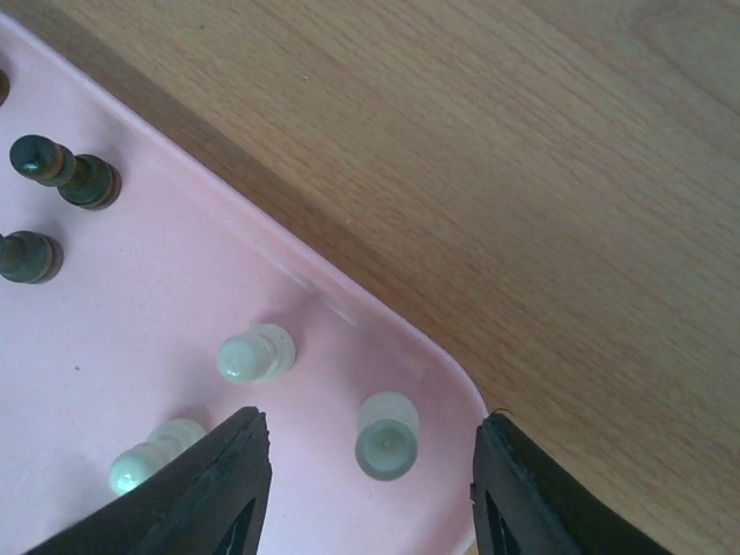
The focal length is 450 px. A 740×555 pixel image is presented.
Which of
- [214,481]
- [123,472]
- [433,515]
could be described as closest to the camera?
[214,481]

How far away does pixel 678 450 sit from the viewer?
0.410 feet

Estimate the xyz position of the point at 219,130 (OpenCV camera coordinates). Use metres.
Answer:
(-0.046, -0.045, 0.138)

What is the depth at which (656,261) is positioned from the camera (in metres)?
0.130

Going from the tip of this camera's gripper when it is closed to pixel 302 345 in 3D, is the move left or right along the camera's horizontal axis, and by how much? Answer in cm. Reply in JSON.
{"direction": "left", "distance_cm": 2.0}

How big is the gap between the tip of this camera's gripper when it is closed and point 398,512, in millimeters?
42

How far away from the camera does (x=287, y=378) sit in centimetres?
12.8

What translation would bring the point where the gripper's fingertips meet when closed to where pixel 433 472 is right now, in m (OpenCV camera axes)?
(0.016, 0.020, 0.028)

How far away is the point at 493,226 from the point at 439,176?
2.1 cm

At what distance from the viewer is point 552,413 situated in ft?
0.417

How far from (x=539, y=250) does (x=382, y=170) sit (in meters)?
0.052

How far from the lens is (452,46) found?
138 millimetres

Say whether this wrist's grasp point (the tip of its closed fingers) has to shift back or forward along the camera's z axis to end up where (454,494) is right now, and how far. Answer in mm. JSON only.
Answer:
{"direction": "forward", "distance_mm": 25}

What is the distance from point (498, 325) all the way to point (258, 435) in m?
0.075

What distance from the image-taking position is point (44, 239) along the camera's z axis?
5.06 inches

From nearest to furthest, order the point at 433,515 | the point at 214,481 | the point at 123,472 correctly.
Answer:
the point at 214,481 → the point at 123,472 → the point at 433,515

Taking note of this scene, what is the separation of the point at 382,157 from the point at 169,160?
6.1cm

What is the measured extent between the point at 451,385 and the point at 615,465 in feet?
0.173

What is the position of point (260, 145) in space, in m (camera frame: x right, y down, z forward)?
(-0.033, -0.040, 0.137)

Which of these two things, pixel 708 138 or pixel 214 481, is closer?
pixel 214 481

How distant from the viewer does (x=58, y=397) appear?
130mm

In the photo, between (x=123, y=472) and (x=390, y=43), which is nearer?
(x=123, y=472)

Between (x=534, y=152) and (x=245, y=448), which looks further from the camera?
(x=534, y=152)

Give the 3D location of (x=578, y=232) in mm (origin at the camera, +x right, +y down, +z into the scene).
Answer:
(61, -13, 131)

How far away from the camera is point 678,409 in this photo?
0.413ft

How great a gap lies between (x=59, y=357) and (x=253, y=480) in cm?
8.5

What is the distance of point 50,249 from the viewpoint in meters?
0.129
